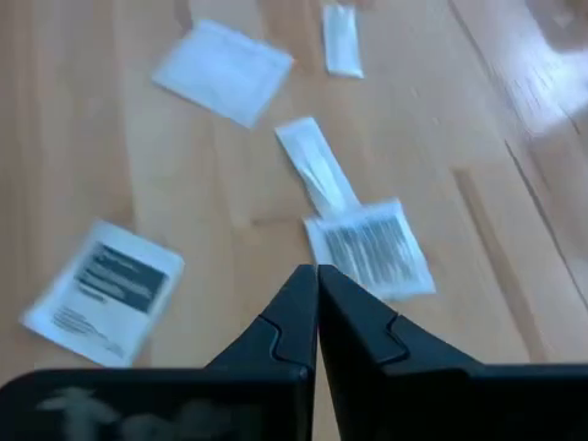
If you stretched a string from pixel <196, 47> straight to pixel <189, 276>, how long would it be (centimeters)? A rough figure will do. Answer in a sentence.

A string stretched from pixel <196, 47> to pixel <189, 276> would measure 14 cm.

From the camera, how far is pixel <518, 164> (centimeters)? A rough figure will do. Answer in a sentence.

Pixel <518, 164> appears at a camera distance of 24 cm.

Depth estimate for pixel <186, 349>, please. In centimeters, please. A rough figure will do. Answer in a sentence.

The depth of pixel <186, 349> is 18 cm.

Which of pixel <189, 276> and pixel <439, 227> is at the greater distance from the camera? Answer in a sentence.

Of pixel <189, 276> and pixel <439, 227>, the one with the larger depth is pixel <439, 227>.

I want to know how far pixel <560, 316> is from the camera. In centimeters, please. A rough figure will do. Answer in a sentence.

Relative to the camera, pixel <560, 316> sits at a depth of 21 cm.

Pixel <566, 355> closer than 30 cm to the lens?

Yes.

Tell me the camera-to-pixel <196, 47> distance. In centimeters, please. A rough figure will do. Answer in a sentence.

In camera coordinates, pixel <196, 47> has a depth of 24 cm.

